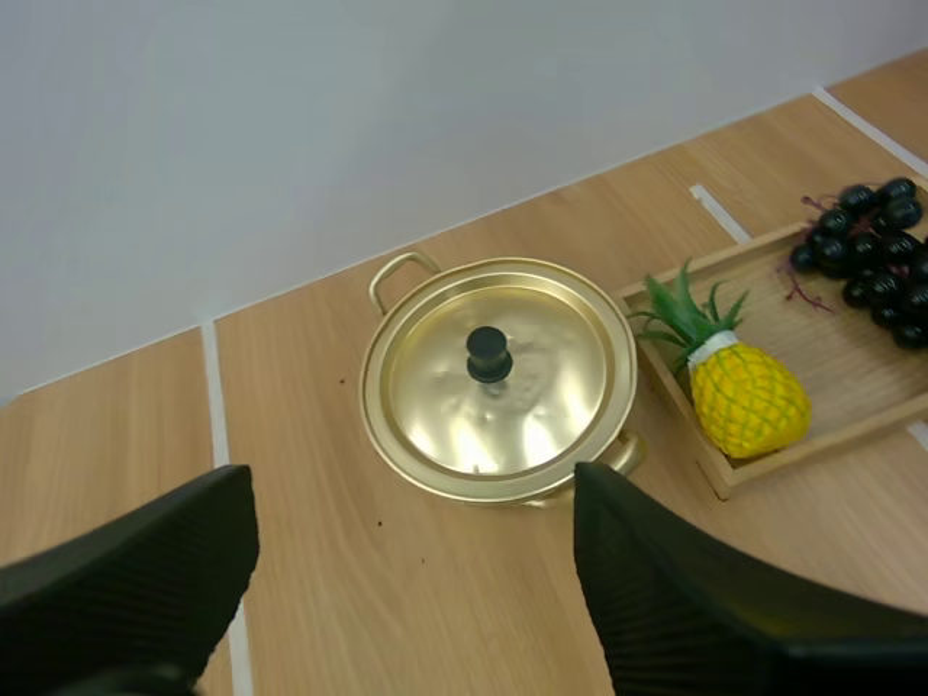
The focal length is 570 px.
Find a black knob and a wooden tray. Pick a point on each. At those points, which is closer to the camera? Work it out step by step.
Black knob: pixel (490, 361), depth ≈ 32.2 cm
Wooden tray: pixel (864, 384), depth ≈ 36.5 cm
Compare the depths: 32.2 < 36.5
Answer: black knob
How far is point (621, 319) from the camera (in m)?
0.34
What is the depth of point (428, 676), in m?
0.33
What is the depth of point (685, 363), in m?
0.37
